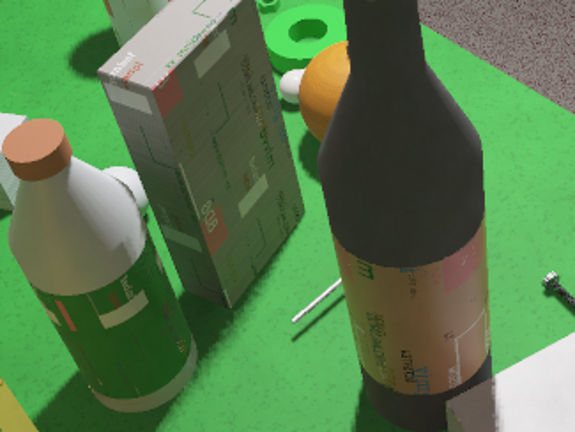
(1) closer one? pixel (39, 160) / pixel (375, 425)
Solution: pixel (39, 160)
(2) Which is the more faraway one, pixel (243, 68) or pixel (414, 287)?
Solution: pixel (243, 68)
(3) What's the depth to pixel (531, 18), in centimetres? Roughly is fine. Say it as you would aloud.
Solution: one hundred eighty-three centimetres
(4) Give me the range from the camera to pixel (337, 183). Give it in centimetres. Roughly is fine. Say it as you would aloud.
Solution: forty-four centimetres
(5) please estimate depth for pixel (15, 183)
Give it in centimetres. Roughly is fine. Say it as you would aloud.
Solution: seventy-four centimetres
